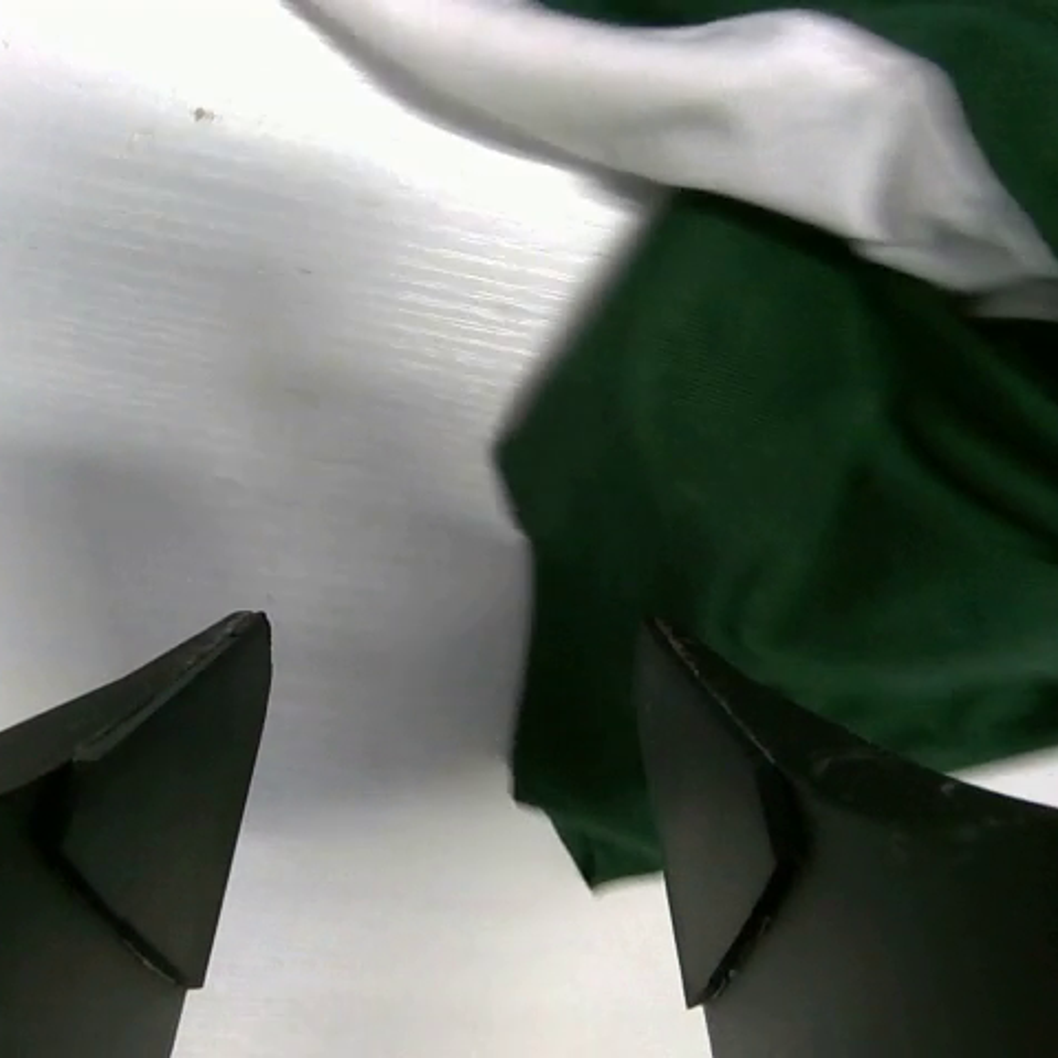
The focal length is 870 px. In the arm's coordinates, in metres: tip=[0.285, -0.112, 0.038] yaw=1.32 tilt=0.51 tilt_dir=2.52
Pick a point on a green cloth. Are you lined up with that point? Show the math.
Green cloth: at (849, 508)
Spot straight below the gripper: (428, 573)
Gap right in the picture ≈ 0.080 m
Gap up in the picture ≈ 0.014 m
Picture right, in the arm's axes = (cos(yaw), sin(yaw)) = (cos(1.32), sin(1.32)) = (0.248, 0.969)
Picture up, in the arm's axes = (-sin(yaw), cos(yaw)) = (-0.969, 0.248)
Move = gap right * picture right + gap up * picture up = 0.080 * (0.248, 0.969) + 0.014 * (-0.969, 0.248) = (0.006, 0.081) m
Goal = tip + move = (0.285, -0.112) + (0.006, 0.081) = (0.291, -0.031) m
Distance to move = sqrt(0.006^2 + 0.081^2) = 0.081 m
Lined up (within 0.02 m)? 0.081 >= 0.02, so no
